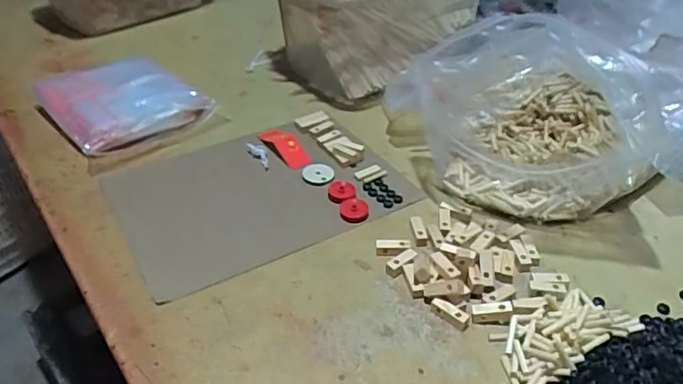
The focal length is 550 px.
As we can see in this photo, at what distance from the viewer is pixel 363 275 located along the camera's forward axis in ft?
1.573

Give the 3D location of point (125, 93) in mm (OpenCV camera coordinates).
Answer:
(-257, -118, 657)

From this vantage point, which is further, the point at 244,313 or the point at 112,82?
the point at 112,82

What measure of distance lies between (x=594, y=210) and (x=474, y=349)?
0.221m

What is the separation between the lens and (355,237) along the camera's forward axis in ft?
1.674

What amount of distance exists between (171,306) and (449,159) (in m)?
0.325

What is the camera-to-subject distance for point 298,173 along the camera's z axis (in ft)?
1.912

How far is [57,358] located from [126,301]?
2.542 ft

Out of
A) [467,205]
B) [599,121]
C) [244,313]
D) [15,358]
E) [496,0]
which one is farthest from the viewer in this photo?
[15,358]

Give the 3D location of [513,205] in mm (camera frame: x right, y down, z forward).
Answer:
(166, 13, 533)

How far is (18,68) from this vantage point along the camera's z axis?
2.325ft

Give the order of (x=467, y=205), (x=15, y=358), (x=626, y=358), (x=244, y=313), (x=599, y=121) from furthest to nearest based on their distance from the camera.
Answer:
(x=15, y=358), (x=599, y=121), (x=467, y=205), (x=244, y=313), (x=626, y=358)

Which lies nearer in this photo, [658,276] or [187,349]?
[187,349]

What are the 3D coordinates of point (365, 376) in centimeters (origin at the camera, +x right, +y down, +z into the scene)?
(1.7, 13.3, 39.9)

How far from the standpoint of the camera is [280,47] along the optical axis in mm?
745

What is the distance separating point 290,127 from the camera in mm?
653

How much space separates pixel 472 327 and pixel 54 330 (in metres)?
0.939

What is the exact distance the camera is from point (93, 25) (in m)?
0.883

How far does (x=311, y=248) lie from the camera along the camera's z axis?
0.516 metres

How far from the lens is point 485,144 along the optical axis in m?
0.608

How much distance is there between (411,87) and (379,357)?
0.352 meters

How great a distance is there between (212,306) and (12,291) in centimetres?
108.9
